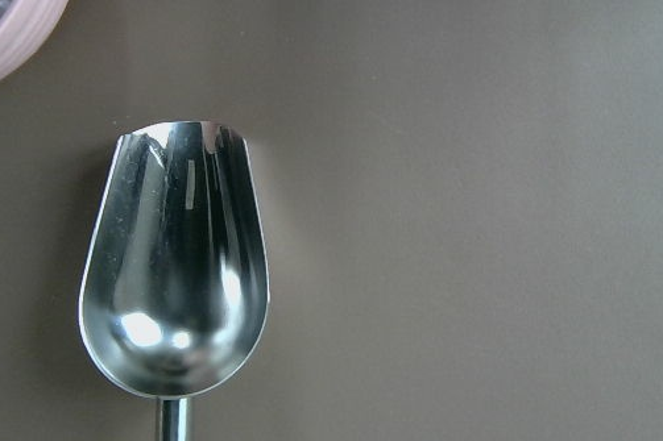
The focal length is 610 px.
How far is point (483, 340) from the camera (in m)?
0.345
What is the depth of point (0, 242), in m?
0.353
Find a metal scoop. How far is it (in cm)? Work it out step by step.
Location: (174, 265)
Endpoints: (79, 298), (260, 334)
Size in the image = √((260 - 79)² + (334 - 298)²) = 185 px
Physical size ≈ 9.5 cm
Depth = focal length · physical size / size in the image = 610 · 9.5 / 185 = 31.3 cm
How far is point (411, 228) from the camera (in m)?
0.346
